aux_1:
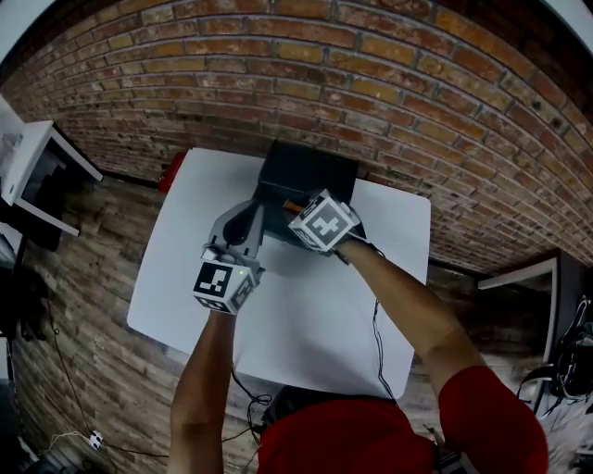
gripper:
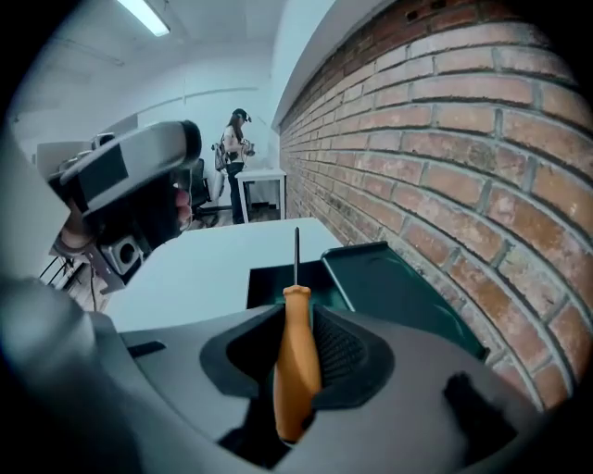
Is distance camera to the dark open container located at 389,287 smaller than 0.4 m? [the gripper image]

Yes.

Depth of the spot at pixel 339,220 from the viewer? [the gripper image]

0.556 m.

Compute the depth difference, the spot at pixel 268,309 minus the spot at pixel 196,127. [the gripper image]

0.036 m.

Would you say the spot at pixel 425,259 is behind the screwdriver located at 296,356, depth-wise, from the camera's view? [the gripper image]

Yes.

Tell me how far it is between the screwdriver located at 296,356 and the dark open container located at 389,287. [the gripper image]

0.163 m.

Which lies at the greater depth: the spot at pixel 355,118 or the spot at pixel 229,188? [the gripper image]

The spot at pixel 229,188.

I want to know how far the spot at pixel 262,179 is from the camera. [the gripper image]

1.648 m.

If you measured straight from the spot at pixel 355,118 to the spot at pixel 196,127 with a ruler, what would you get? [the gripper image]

0.504 m.

